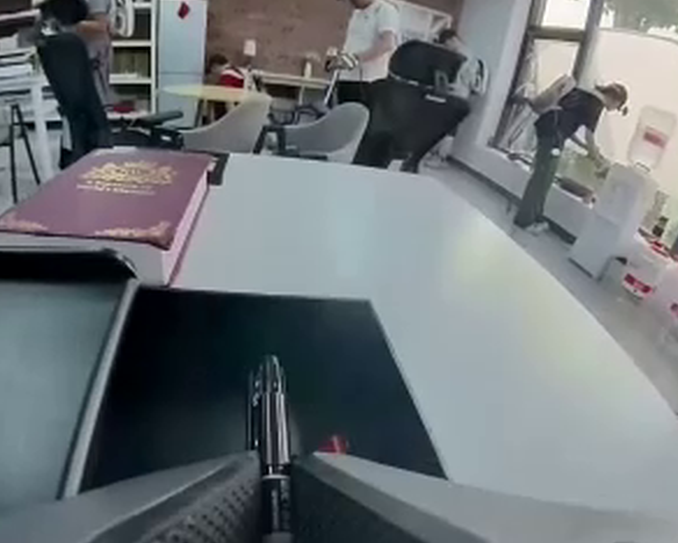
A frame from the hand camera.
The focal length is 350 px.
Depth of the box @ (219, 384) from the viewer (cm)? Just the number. 18.1
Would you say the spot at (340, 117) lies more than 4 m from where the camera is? nope
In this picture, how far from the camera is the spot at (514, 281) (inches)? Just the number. 15.3
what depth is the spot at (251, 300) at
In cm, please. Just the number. 16.7
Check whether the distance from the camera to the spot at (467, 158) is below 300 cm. nope
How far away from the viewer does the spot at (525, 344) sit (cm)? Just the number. 29.6
